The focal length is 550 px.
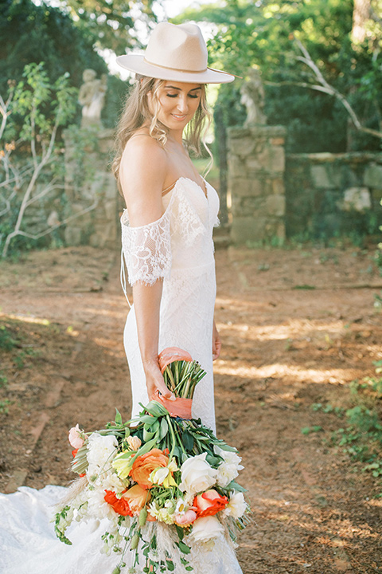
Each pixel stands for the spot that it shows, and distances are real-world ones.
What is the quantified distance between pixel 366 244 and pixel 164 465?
27.2 ft

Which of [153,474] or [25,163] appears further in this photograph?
[25,163]

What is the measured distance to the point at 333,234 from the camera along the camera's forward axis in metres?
9.69

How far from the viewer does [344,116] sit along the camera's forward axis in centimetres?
1132

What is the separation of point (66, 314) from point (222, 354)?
192 cm

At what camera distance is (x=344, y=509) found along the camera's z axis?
2900 millimetres

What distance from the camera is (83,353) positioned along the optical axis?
5.04 metres

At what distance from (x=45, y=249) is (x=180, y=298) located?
7807 mm

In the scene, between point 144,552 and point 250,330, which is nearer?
point 144,552

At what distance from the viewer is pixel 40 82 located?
24.0 ft

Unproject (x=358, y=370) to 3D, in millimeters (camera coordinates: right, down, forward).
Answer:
(1406, 698, 4590)

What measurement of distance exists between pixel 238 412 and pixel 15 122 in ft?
26.6

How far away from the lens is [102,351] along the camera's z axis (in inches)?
203

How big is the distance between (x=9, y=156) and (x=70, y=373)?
21.0ft

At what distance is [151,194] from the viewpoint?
174 centimetres

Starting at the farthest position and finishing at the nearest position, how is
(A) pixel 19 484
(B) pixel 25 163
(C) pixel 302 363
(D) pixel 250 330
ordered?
1. (B) pixel 25 163
2. (D) pixel 250 330
3. (C) pixel 302 363
4. (A) pixel 19 484

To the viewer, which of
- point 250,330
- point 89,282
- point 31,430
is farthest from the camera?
point 89,282

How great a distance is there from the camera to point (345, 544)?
260cm

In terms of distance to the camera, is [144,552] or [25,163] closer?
[144,552]

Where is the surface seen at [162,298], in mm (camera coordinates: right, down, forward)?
(-101, 41, 1952)

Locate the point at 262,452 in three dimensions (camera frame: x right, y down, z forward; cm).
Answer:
(47, 108, 357)

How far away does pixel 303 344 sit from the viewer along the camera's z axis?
5230 mm

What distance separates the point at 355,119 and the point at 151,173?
771 cm
